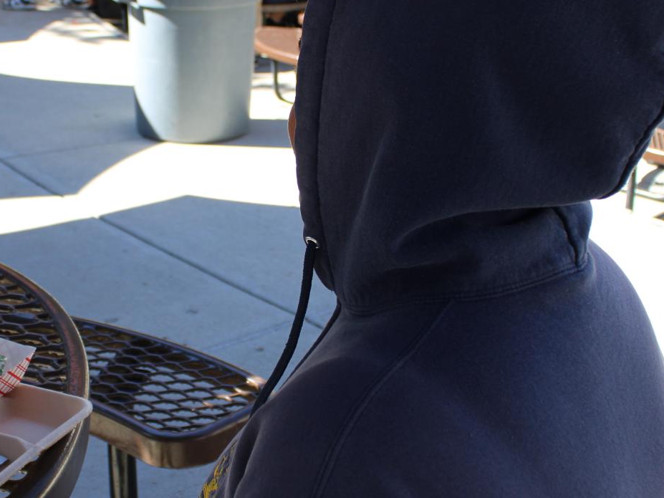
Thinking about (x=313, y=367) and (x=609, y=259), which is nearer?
(x=313, y=367)

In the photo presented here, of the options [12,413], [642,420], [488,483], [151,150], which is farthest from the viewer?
[151,150]

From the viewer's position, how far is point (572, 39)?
102 centimetres

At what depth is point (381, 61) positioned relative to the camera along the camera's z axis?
1.04 meters

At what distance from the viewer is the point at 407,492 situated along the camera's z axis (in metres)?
0.95

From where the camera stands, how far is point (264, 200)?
545 cm

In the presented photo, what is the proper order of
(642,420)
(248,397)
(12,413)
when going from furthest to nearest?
(248,397)
(12,413)
(642,420)

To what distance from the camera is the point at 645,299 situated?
4.38 m

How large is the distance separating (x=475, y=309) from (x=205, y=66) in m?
5.23

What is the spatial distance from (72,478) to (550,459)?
832 millimetres

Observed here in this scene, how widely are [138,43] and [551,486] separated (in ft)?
17.8

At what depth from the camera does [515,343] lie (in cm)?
107

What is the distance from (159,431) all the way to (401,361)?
3.85ft

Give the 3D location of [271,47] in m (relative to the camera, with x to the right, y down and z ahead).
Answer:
(-0.35, -1.16, 6.35)

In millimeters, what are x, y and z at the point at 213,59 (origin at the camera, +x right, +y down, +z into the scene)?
(-656, -1053, 6100)

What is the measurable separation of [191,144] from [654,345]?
520cm

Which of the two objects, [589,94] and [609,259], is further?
[609,259]

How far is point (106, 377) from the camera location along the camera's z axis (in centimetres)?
233

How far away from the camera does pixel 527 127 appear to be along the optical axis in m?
1.04

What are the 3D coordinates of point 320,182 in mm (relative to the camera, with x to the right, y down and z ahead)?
(-12, -68, 1139)

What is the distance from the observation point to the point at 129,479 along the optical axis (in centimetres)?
242

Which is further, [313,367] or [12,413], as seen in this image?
[12,413]

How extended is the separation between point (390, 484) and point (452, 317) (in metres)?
0.19
